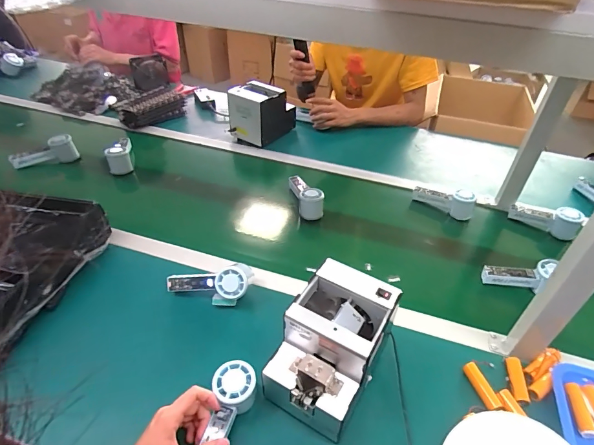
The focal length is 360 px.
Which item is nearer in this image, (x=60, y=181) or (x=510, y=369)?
(x=510, y=369)

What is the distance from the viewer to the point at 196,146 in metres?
1.131

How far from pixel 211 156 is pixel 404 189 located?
589 millimetres

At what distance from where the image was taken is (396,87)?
1280mm

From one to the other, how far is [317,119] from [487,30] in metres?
0.836

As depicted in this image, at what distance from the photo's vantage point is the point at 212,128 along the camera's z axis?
1218mm

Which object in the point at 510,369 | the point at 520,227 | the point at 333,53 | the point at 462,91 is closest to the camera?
the point at 510,369

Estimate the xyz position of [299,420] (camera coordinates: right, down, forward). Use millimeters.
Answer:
(5, 282, 514)

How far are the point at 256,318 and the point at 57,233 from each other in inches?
17.04

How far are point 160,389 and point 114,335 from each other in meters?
0.132

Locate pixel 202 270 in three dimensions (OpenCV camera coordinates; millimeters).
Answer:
(-187, 97, 737)

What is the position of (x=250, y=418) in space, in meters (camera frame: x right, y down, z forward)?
(-0.064, 0.279, 0.518)

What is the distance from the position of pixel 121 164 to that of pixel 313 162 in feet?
1.698

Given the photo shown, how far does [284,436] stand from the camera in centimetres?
50.2

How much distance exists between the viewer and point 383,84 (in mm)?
1290

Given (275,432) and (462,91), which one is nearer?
(275,432)

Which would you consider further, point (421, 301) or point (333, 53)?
point (333, 53)

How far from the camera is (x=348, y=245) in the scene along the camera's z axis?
0.850 m

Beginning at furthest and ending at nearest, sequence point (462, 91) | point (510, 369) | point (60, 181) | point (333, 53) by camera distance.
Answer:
point (462, 91), point (333, 53), point (60, 181), point (510, 369)

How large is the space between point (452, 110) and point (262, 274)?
1.373 meters

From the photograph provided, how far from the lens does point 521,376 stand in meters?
0.548

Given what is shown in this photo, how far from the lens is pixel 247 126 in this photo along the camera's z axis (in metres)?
1.108

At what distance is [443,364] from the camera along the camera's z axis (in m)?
0.591
